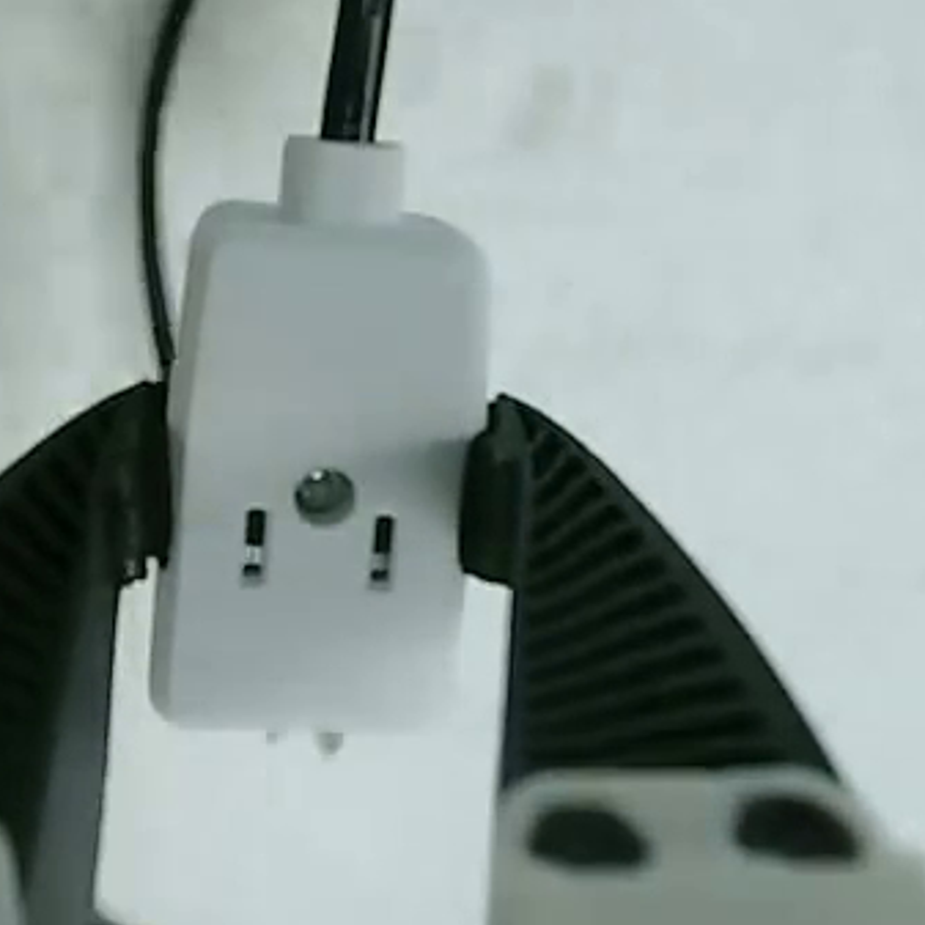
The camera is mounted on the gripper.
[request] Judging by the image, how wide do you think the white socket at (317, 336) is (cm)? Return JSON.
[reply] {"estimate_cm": 3.0}
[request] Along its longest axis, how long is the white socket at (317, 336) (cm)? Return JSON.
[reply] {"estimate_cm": 6.0}
